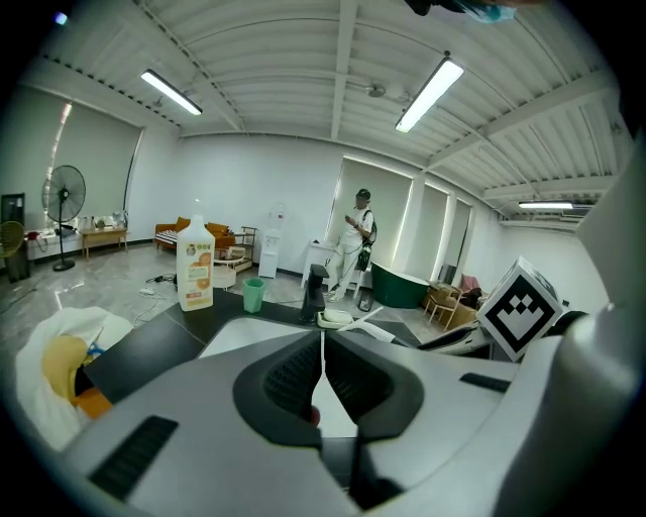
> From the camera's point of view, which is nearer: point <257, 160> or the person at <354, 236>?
The person at <354, 236>
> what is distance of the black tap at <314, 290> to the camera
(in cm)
45.3cm
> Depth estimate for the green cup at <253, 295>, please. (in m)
0.445m
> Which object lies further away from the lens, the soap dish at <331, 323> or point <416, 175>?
Point <416, 175>
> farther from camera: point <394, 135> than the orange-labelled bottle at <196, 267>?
Yes
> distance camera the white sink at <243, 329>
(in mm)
411mm
